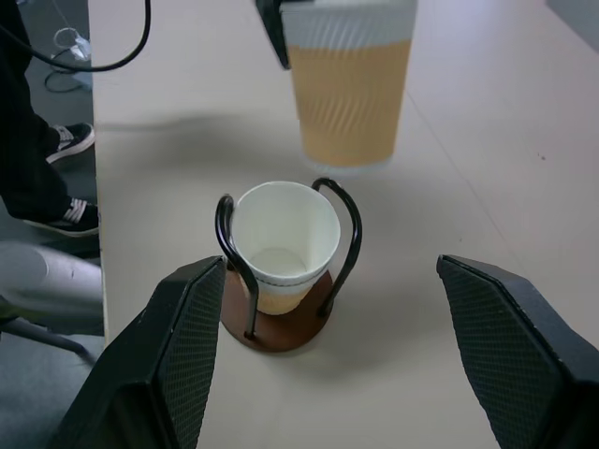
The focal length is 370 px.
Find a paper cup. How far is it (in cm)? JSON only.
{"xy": [348, 47], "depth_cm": 16.8}
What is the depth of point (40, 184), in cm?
103.0
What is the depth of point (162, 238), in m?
0.345
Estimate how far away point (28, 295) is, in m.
0.427
